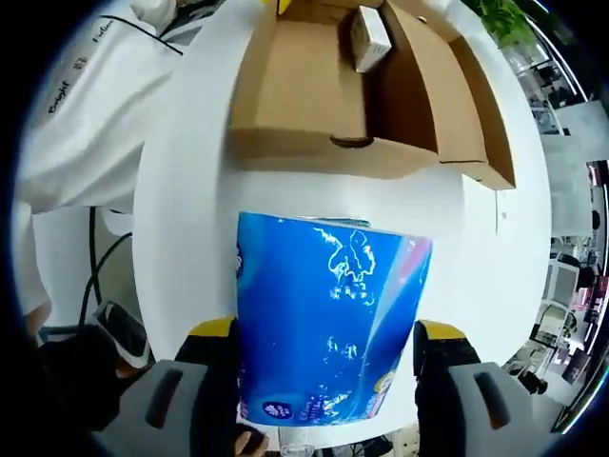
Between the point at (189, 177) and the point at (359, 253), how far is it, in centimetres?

My estimate is 19.4 cm.

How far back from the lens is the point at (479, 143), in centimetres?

Its depth is about 17.9 cm.

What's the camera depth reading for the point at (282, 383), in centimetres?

I'd say 7.4 cm.

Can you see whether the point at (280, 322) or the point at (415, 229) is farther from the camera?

The point at (415, 229), by depth.

